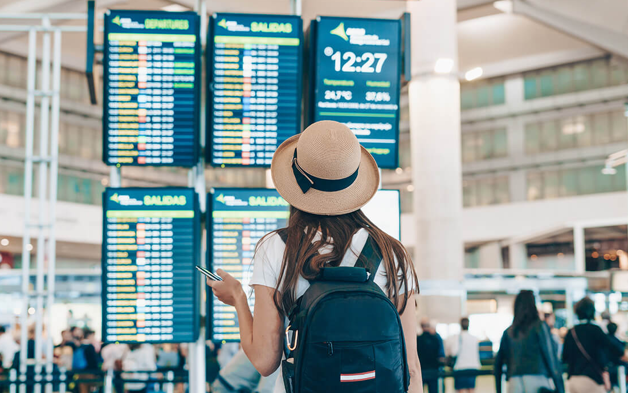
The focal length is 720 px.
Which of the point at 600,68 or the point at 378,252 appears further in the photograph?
the point at 600,68

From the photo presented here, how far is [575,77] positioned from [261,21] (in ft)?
126

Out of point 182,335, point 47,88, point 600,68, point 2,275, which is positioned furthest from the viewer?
point 600,68

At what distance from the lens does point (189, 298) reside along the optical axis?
206 inches

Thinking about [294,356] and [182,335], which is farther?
[182,335]

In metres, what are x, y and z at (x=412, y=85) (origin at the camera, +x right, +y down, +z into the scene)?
(3.02, -3.38, 22.20)

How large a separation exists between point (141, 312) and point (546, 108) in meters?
39.5

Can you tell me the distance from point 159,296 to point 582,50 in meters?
38.3

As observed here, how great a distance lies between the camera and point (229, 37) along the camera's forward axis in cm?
538

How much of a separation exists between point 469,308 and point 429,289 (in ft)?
16.8

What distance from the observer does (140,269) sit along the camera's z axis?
5212 millimetres

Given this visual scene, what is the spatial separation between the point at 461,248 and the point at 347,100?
18.1 m

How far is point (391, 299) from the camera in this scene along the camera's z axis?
227 cm

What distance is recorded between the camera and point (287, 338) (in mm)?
2140

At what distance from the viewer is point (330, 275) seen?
83.7 inches

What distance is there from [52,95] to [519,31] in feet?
100.0

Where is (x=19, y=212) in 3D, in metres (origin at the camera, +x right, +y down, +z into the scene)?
(-13.94, 0.76, 34.10)

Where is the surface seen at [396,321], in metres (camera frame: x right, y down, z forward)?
(0.24, 0.37, 2.14)

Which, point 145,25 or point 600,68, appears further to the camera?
point 600,68

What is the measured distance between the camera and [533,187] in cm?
4161

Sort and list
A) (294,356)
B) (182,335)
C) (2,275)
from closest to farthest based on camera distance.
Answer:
(294,356) → (182,335) → (2,275)

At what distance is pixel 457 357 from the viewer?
13.3 meters

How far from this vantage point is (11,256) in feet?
121
